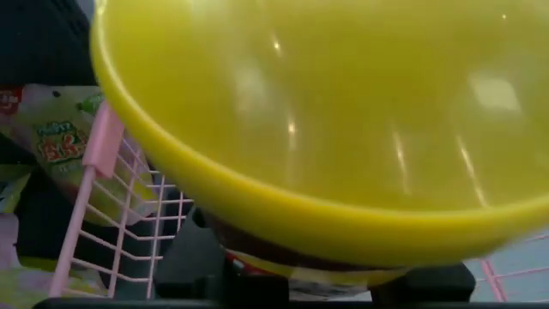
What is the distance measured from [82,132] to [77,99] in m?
0.037

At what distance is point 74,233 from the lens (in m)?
0.198

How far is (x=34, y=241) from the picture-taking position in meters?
0.399

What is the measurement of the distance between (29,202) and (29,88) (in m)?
0.215

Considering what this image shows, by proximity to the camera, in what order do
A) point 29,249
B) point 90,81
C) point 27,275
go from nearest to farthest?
point 27,275 → point 90,81 → point 29,249

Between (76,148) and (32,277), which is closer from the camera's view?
(32,277)

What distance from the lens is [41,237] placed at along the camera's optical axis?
40.3 cm

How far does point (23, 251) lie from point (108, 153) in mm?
290

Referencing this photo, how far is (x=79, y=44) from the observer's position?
282mm

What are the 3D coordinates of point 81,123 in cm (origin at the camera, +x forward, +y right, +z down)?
(30.9, -21.2, -3.7)

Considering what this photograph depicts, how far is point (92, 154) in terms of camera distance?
0.743 feet

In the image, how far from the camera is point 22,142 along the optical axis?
0.333 metres

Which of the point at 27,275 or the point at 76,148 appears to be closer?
the point at 27,275

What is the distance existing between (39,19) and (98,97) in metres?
0.081

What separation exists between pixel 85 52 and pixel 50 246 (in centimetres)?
28.3

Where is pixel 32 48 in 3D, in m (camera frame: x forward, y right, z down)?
(0.280, -0.240, -0.108)

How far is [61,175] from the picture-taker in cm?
34.5

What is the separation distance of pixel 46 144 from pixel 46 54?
10.2cm

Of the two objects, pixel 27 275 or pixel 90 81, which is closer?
pixel 27 275

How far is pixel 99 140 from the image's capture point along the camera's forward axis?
0.234m

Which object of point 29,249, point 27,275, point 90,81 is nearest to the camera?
point 27,275

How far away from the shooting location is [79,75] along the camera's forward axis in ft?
0.995

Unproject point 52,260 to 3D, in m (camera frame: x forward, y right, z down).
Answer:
(0.388, -0.304, 0.143)
